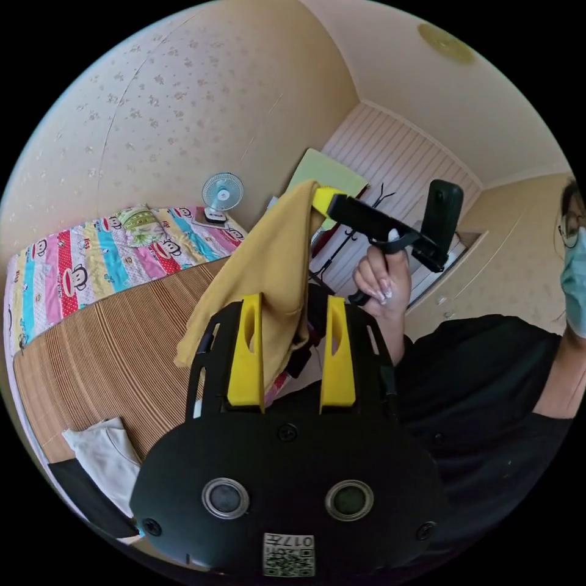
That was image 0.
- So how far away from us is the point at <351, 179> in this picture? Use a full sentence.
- Along the camera's viewing axis, the point at <351, 179> is 1.86 meters out.
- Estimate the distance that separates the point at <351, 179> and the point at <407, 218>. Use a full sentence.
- The direct distance between the point at <351, 179> and the point at <407, 218> works out to 0.95 meters.
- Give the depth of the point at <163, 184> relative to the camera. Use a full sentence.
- The camera is separated from the point at <163, 184> by 0.97 meters.
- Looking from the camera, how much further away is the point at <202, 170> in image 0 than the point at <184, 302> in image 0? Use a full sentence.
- Compared with the point at <184, 302> in image 0, the point at <202, 170> in image 0 is farther from the lens by 0.36 meters.
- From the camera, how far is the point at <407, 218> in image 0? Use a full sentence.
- The camera sees the point at <407, 218> in image 0 at a depth of 1.96 meters.
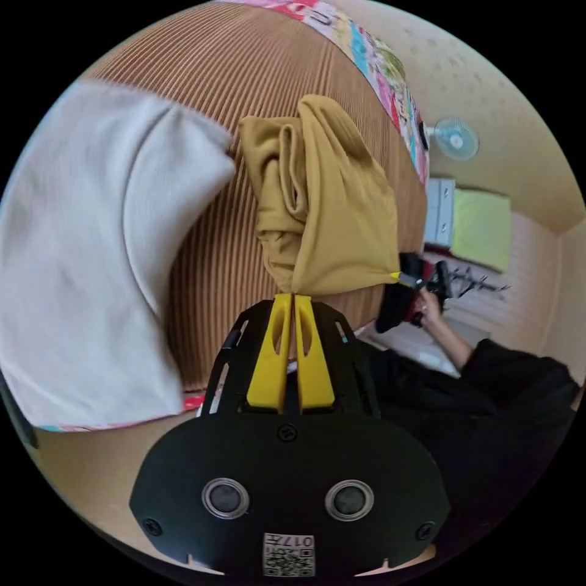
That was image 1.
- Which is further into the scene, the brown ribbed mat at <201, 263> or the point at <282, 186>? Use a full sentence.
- Comparing how far the brown ribbed mat at <201, 263> and the point at <282, 186> are from the camera, the farther is the point at <282, 186>.
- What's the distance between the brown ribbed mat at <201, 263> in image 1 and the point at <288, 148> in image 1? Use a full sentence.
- The distance of the brown ribbed mat at <201, 263> in image 1 from the point at <288, 148> in image 1 is about 0.16 meters.
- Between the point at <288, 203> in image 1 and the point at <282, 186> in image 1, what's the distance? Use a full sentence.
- The distance of the point at <288, 203> in image 1 from the point at <282, 186> in image 1 is about 0.02 meters.
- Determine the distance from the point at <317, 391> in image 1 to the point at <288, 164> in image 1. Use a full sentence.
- The distance separating the point at <317, 391> in image 1 and the point at <288, 164> in image 1 is roughly 0.21 meters.
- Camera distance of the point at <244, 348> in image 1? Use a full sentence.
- The point at <244, 348> in image 1 sits 0.08 meters from the camera.
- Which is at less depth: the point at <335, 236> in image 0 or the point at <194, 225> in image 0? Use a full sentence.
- Of the point at <194, 225> in image 0 and the point at <335, 236> in image 0, the one nearer the lens is the point at <194, 225> in image 0.
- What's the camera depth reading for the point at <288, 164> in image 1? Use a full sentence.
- Along the camera's viewing axis, the point at <288, 164> in image 1 is 0.16 meters out.
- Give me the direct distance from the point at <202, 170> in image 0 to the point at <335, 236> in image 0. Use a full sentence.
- The vector from the point at <202, 170> in image 0 to the point at <335, 236> in image 0 has a length of 1.85 meters.
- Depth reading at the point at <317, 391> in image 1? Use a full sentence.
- The scene depth at the point at <317, 391> in image 1 is 0.07 meters.
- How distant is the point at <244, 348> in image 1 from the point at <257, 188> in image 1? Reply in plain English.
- Straight-line distance, the point at <257, 188> in image 1 to the point at <244, 348> in image 1: 0.15 meters.
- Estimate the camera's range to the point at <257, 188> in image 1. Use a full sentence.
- The z-distance from the camera to the point at <257, 188> in image 1 is 0.15 meters.
